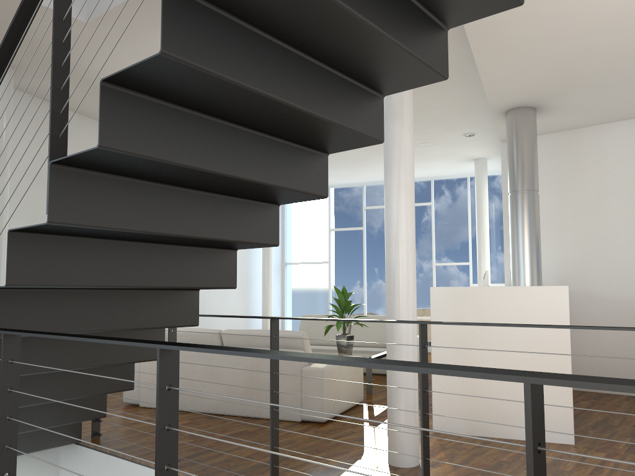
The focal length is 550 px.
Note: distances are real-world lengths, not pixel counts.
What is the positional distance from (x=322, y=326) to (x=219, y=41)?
5188 mm

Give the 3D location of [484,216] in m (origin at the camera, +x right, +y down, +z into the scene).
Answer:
(1.96, -0.42, 6.46)

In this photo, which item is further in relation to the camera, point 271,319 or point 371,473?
point 371,473

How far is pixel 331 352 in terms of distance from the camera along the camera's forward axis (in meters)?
4.92

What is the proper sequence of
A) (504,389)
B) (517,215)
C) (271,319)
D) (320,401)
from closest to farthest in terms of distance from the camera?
(271,319) < (504,389) < (320,401) < (517,215)

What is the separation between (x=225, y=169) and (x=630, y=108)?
12.3 ft

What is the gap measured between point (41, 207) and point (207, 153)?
3.44 meters

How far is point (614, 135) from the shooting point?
4.49 m

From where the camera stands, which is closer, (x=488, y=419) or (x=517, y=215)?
(x=488, y=419)

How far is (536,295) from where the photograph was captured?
304 cm

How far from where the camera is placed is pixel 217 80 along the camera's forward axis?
1.35 meters

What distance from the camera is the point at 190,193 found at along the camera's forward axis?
6.09 feet

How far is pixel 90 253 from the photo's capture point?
5.98 feet

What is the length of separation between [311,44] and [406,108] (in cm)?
125

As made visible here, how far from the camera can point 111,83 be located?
1363mm

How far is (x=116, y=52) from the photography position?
364 centimetres

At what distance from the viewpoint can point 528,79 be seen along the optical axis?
360 centimetres

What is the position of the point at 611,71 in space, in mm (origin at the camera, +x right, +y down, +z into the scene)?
(1854, -1142, 3471)

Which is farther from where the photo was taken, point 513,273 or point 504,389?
point 513,273

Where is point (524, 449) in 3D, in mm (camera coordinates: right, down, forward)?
(1069, 1017, 2843)

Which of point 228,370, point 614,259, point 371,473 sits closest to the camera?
point 371,473

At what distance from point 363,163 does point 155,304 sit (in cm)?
479

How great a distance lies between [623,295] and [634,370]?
1.93ft
